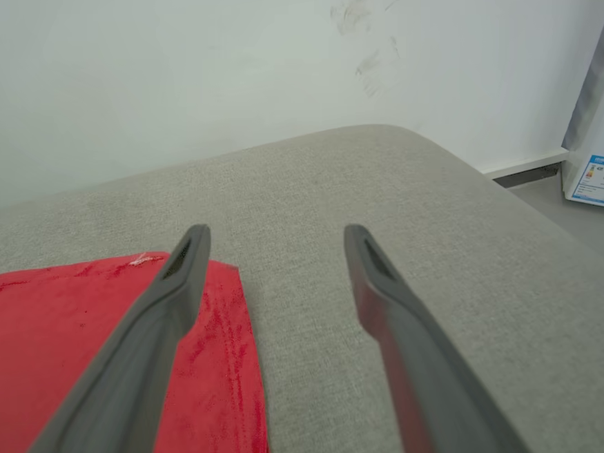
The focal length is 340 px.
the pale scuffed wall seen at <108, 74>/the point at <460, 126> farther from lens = The point at <460, 126>
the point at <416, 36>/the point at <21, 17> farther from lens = The point at <416, 36>
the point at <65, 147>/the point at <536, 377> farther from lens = The point at <65, 147>
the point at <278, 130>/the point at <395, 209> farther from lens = The point at <278, 130>
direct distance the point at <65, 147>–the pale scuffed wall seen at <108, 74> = 5.8 inches
